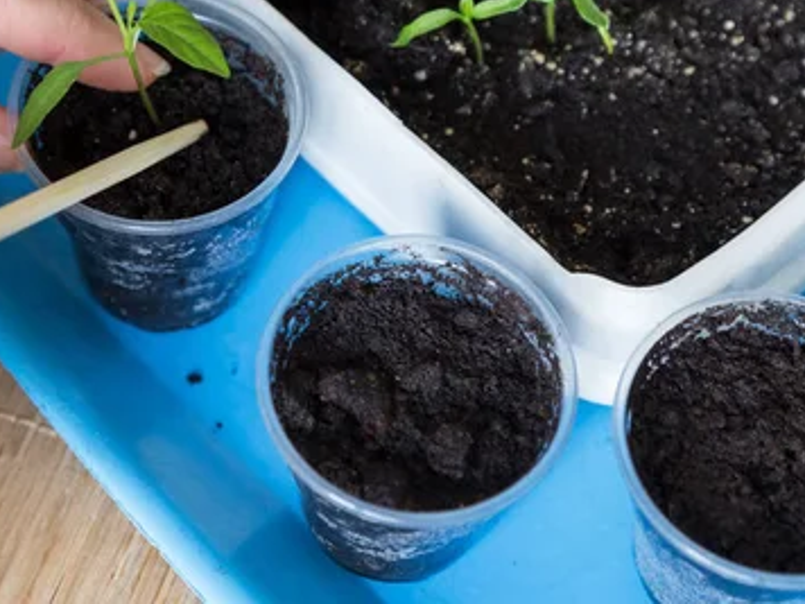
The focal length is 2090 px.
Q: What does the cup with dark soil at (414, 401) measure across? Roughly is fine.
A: My estimate is 7 cm.
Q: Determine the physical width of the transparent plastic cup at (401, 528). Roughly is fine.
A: Around 7 cm across.
